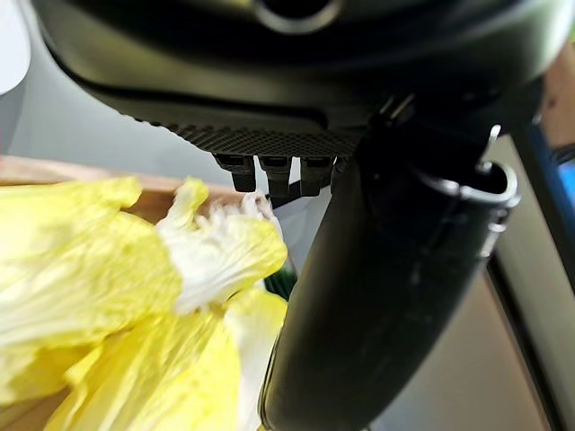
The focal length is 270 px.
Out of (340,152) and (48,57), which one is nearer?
(340,152)

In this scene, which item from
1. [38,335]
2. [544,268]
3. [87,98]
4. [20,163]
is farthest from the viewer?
[87,98]

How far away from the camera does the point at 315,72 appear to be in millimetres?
46

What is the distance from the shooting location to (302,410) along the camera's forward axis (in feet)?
0.29

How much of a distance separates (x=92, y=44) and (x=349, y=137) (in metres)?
0.05

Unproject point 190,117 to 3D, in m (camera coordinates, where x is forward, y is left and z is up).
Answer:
(0.062, 0.025, 0.025)

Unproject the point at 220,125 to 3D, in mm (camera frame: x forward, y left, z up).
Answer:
(65, 19, 24)

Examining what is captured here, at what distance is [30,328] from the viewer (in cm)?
10.9

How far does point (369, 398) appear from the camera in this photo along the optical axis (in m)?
0.08

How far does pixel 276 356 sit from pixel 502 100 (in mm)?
93

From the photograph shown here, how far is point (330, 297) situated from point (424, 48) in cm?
5.2

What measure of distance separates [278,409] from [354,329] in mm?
54

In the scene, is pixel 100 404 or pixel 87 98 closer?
pixel 100 404

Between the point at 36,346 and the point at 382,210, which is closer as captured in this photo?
the point at 382,210

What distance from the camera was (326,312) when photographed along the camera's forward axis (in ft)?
0.22

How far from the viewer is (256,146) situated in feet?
0.27

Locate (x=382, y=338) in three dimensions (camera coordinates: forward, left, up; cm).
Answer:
(6.4, -1.9, -2.6)

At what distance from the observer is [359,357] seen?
0.226 feet

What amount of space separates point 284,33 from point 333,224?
1.50 inches

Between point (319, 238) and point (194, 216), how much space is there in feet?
0.81

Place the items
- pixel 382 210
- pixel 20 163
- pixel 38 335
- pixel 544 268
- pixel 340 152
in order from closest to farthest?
1. pixel 382 210
2. pixel 340 152
3. pixel 38 335
4. pixel 20 163
5. pixel 544 268

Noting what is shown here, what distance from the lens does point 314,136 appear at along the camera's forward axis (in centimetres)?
6.8

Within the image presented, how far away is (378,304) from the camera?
0.198ft
